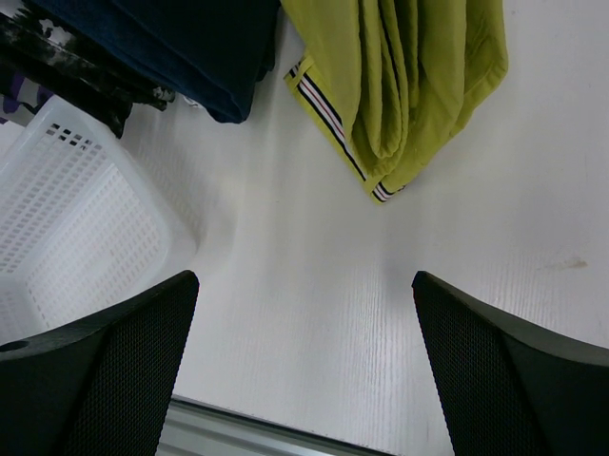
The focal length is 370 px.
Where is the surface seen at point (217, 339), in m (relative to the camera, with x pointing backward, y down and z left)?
(-0.439, 0.129, 0.107)

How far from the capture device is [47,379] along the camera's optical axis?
64mm

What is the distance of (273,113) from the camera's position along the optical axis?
1.485ft

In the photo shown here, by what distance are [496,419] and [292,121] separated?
402 mm

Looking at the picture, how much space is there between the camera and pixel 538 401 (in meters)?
0.068

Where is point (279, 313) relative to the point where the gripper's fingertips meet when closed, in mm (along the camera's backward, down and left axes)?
(-268, 76, 31)

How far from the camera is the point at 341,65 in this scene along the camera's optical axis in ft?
0.693

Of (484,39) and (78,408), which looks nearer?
(78,408)

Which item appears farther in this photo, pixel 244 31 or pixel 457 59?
pixel 244 31

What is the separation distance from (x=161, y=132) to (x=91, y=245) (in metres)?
0.188

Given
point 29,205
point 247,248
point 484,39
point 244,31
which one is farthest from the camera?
point 29,205

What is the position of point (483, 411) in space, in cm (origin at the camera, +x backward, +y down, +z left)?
(-9.0, 4.4, -4.3)

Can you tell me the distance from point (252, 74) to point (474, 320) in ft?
1.010

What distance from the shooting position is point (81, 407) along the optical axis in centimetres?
7.4

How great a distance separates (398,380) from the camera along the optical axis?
36.7 cm

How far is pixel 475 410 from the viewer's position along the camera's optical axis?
9.5cm

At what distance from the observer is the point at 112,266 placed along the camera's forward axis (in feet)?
1.655

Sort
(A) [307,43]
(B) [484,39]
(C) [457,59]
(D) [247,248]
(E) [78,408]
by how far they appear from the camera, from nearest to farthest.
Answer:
(E) [78,408], (C) [457,59], (B) [484,39], (A) [307,43], (D) [247,248]

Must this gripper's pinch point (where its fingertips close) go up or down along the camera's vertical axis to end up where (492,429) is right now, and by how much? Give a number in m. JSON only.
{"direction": "down", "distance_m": 0.030}

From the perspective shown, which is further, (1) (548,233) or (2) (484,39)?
(1) (548,233)

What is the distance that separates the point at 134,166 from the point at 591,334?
466mm

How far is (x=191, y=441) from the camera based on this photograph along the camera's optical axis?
43.1 centimetres

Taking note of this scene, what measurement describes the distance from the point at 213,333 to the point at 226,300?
43 millimetres

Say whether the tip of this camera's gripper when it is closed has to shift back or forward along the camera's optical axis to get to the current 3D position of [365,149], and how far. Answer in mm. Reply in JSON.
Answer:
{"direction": "forward", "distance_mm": 133}

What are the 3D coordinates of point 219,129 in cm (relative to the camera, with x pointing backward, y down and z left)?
(-47.6, -12.8, 11.4)

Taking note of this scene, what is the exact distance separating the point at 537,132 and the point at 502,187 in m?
0.061

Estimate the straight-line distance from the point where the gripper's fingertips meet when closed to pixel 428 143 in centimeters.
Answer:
17.5
